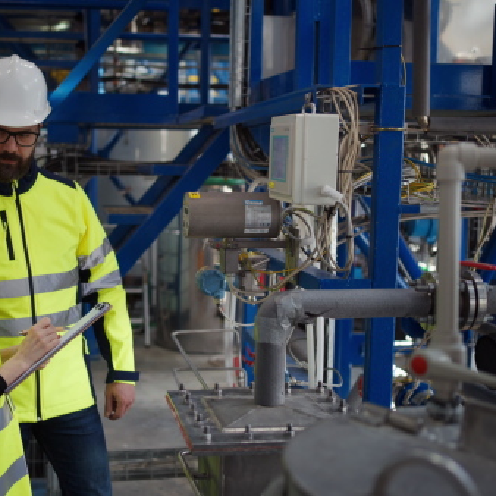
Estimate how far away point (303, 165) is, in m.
2.54
